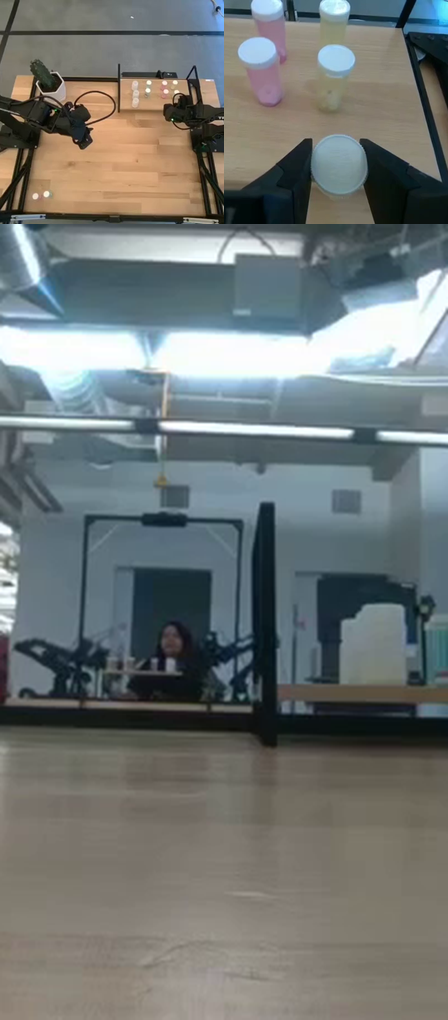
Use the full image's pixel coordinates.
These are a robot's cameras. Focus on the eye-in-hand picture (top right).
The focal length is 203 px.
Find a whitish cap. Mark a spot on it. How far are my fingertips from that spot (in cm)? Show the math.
Where the fingertips would meet: pixel (339, 144), depth ≈ 10.9 cm
Whitish cap: pixel (337, 163), depth ≈ 9.1 cm
Forward = object depth − fingertip depth = 9.1 − 10.9 = -1.8 cm
Right of the fingertips ≈ -0.2 cm
Down from the fingertips ≈ 0.5 cm
Total distance = √(forward² + right² + down²) = √((-1.8)² + (-0.2)² + 0.5²) = 1.9 cm
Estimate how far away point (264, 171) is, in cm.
16.3
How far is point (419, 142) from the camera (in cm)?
17.8
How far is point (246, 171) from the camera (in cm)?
16.3
